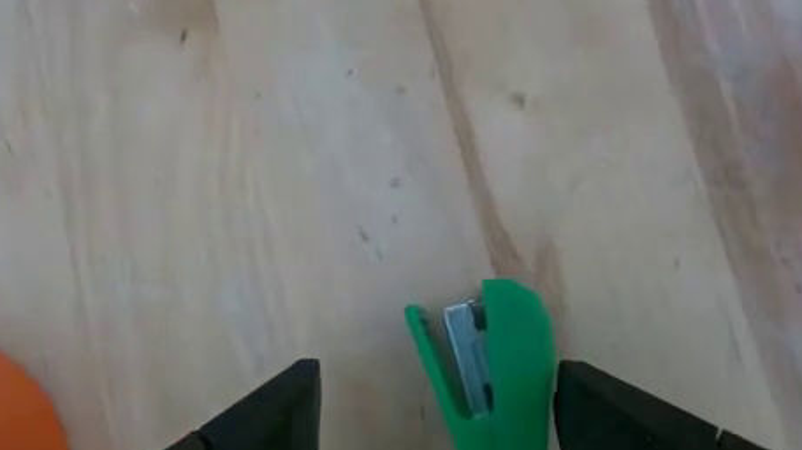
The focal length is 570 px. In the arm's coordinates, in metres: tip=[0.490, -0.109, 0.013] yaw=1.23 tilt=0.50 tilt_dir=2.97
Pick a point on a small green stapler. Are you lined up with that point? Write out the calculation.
Small green stapler: pixel (491, 384)
Spot straight below the gripper: (433, 377)
Gap right in the picture ≈ 0.011 m
Gap up in the picture ≈ -0.001 m
Picture right, in the arm's axes = (cos(yaw), sin(yaw)) = (cos(1.23), sin(1.23)) = (0.334, 0.942)
Picture up, in the arm's axes = (-sin(yaw), cos(yaw)) = (-0.942, 0.334)
Move = gap right × picture right + gap up × picture up = 0.011 × (0.334, 0.942) + (-0.001) × (-0.942, 0.334) = (0.005, 0.010) m
New position = tip + move = (0.490, -0.109) + (0.005, 0.010) = (0.495, -0.099) m
Distance to move = √(0.005² + 0.010²) = 0.011 m
Lined up (within 0.02 m)? 0.011 < 0.02, so yes
